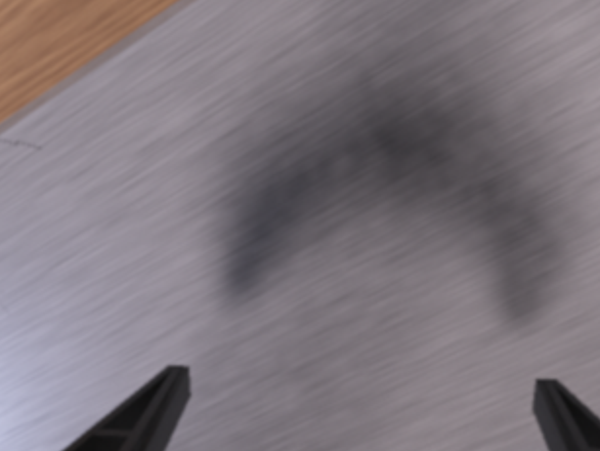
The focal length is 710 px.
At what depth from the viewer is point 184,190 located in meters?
0.147

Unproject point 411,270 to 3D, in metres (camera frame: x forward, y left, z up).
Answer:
(0.145, -0.023, -0.009)

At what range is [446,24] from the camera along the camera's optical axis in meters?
0.128

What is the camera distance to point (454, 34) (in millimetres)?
128

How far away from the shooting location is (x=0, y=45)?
3.721 ft

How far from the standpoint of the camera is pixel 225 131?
0.141m

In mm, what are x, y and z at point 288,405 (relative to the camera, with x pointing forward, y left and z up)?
(161, 2, -42)

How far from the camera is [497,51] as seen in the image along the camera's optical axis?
0.421ft

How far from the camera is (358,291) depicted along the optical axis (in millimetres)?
149

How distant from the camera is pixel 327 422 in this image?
161mm

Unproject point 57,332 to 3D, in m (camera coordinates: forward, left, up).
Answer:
(0.163, 0.054, -0.025)

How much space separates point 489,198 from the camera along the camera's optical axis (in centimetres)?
13.8
